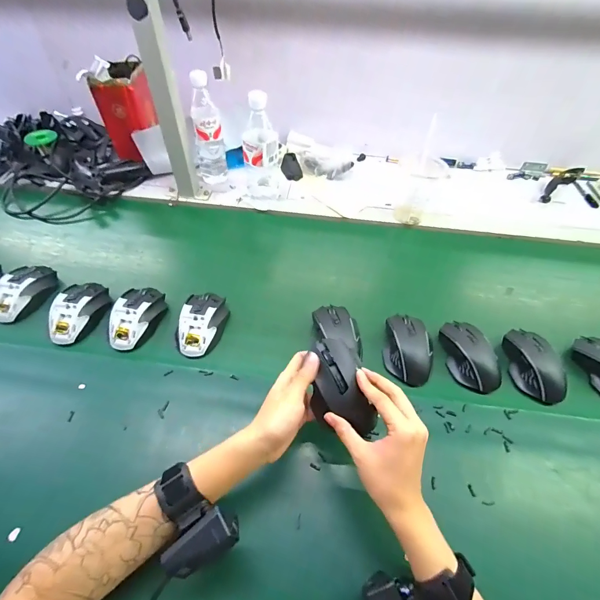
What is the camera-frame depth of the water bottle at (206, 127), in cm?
76.5
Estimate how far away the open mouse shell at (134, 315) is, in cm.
56.1
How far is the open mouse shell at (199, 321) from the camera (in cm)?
55.5
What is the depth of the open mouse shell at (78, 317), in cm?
56.6
